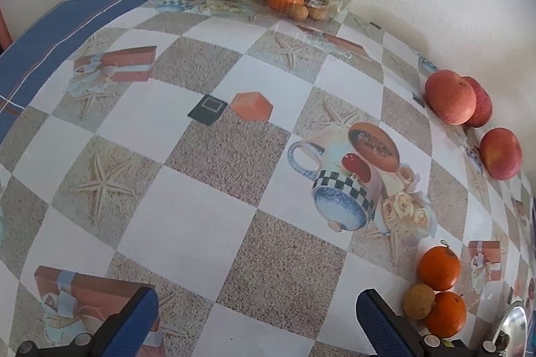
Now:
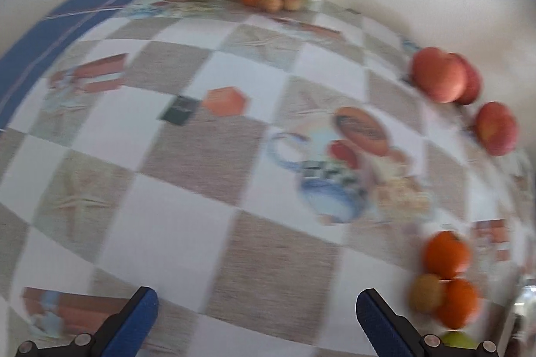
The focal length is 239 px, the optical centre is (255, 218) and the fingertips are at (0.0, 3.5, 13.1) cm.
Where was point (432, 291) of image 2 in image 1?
[424, 300]
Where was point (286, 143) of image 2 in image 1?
[304, 152]
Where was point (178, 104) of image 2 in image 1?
[206, 104]
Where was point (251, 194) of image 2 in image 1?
[269, 196]
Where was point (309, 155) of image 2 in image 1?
[324, 165]
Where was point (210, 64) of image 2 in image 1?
[238, 67]
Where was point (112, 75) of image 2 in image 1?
[140, 66]
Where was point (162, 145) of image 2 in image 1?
[189, 142]
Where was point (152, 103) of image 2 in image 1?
[181, 100]
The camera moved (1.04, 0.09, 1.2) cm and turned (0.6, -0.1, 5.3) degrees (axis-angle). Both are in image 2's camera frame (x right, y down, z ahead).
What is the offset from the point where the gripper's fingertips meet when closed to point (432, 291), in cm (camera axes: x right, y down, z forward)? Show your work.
Match in image 1: (424, 300)
Lens distortion: too large to triangulate
Estimated depth ≈ 11.8 cm
Right of the camera ≈ 11.5 cm
Down from the camera ≈ 4.7 cm
From the fingertips = (right, down, depth) - fingertips = (11.5, 4.7, 11.8) - (0.0, 3.5, 13.1) = (11.5, 1.2, -1.3) cm
Would closing now pinch that exact spot? no
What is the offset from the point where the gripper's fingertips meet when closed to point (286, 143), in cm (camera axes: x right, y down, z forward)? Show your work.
Match in image 1: (304, 152)
Lens distortion: too large to triangulate
Estimated depth ≈ 15.1 cm
Right of the camera ≈ 2.1 cm
Down from the camera ≈ -4.9 cm
From the fingertips = (right, down, depth) - fingertips = (2.1, -4.9, 15.1) - (0.0, 3.5, 13.1) = (2.1, -8.4, 2.0) cm
Would closing now pinch that exact spot? no
